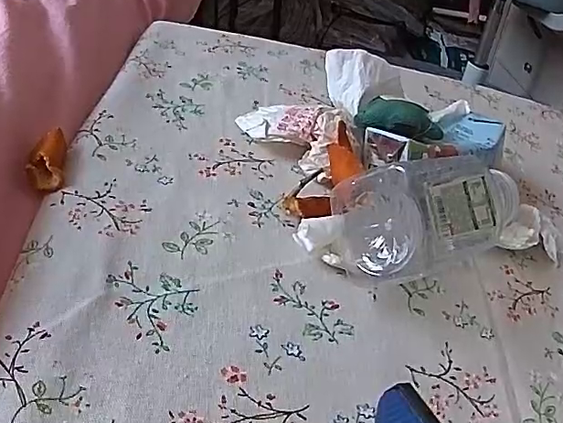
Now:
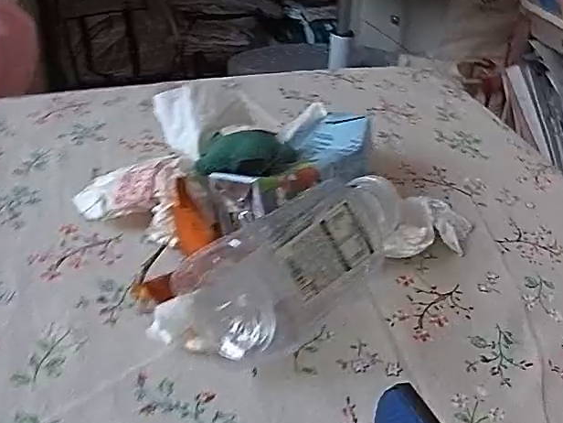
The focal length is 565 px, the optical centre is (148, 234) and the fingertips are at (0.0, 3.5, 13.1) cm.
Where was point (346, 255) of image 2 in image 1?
[477, 217]
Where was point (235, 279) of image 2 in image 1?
[386, 205]
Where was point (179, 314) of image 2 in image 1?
[326, 228]
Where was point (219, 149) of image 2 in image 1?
[378, 110]
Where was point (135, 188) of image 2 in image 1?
[298, 121]
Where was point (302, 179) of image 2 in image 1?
[446, 152]
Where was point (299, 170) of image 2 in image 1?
[443, 145]
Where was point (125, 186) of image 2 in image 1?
[289, 118]
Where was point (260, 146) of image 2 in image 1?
[414, 116]
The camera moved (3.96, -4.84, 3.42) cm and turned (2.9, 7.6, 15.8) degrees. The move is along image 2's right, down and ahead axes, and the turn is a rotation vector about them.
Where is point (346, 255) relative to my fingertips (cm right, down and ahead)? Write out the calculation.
Match in image 1: (477, 217)
Lens distortion: too large to triangulate
Depth ≈ 25.8 cm
Right of the camera ≈ 9.5 cm
Down from the camera ≈ 1.0 cm
Offset = (right, down, depth) − fingertips = (9.5, 1.0, 25.8) − (0.0, 3.5, 13.1) = (9.5, -2.5, 12.7) cm
Between the fingers? no
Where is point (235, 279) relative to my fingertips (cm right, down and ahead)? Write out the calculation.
Match in image 1: (386, 205)
Lens distortion: too large to triangulate
Depth ≈ 23.7 cm
Right of the camera = (x − centre x) × depth / focal length = (235 − 148) × 23.7 / 565 = 3.6 cm
Down from the camera = (y − centre y) × depth / focal length = (279 − 234) × 23.7 / 565 = 1.9 cm
Offset = (right, down, depth) − fingertips = (3.6, 1.9, 23.7) − (0.0, 3.5, 13.1) = (3.6, -1.6, 10.6) cm
Between the fingers? no
